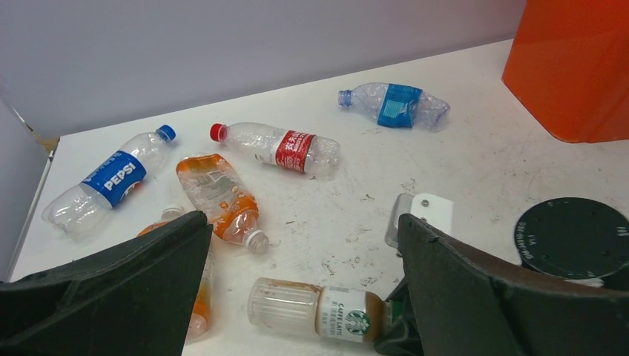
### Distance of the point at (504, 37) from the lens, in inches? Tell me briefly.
In camera coordinates, the point at (504, 37) has a depth of 31.6 in.

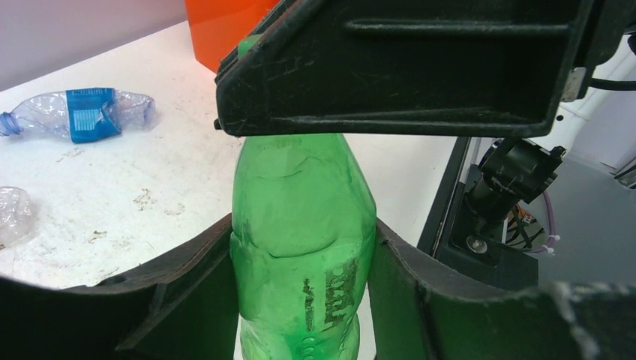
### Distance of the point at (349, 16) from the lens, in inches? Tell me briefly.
In camera coordinates, the point at (349, 16) has a depth of 2.8 in.

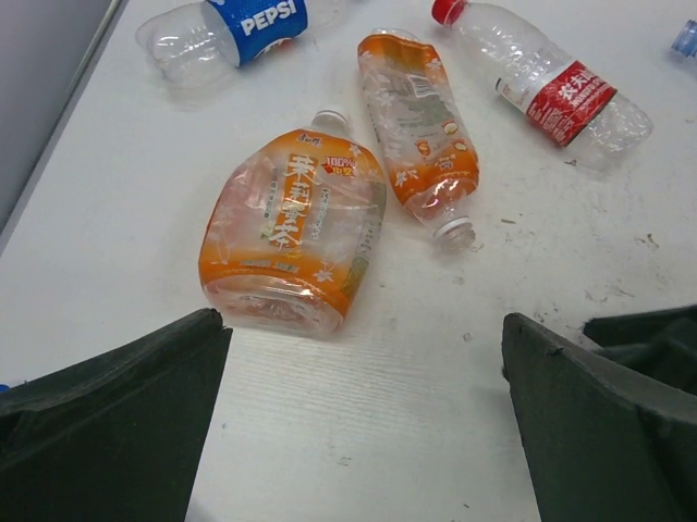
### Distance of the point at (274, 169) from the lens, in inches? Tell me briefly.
In camera coordinates, the point at (274, 169) has a depth of 13.7 in.

